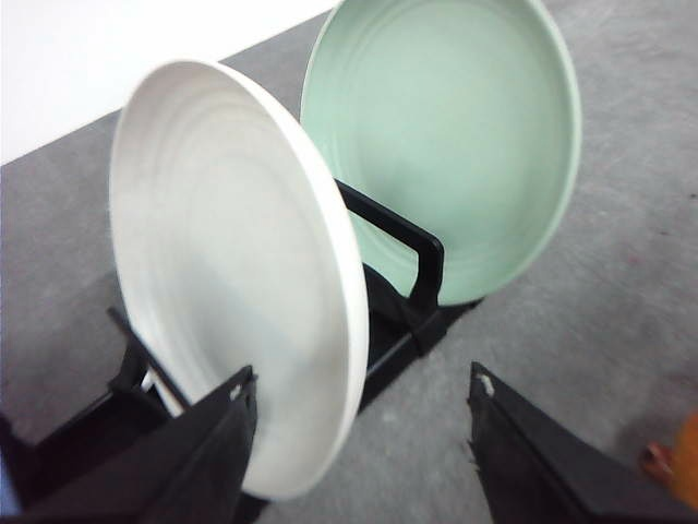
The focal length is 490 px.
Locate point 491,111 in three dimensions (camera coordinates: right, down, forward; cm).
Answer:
(7.5, -8.7, 29.0)

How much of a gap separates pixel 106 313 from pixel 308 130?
0.200 m

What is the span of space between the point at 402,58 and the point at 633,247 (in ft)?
0.698

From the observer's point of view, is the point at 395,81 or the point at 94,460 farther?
the point at 395,81

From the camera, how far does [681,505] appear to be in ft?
0.236

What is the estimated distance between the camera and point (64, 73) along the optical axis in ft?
1.685

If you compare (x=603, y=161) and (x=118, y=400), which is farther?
(x=603, y=161)

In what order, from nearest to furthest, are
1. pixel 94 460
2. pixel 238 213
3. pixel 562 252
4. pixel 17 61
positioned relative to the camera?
pixel 238 213, pixel 94 460, pixel 562 252, pixel 17 61

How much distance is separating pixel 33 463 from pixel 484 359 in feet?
0.892

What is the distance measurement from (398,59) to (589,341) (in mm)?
218

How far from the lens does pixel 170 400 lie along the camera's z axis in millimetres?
277

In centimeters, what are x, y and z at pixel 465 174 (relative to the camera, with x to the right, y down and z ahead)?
(6.4, -5.5, 31.2)

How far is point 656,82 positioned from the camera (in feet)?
1.665

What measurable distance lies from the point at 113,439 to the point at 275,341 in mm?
132

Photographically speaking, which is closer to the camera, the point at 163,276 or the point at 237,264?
the point at 237,264

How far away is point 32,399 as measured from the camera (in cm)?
32.4

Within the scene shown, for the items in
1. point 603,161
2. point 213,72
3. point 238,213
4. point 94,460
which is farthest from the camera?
point 603,161

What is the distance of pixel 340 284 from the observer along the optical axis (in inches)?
6.92

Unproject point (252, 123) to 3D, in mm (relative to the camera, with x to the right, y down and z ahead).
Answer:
(-51, -63, 227)

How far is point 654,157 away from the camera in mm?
427

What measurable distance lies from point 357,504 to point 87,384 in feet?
0.641

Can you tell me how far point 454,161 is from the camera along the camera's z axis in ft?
1.036

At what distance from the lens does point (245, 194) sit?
0.805 ft
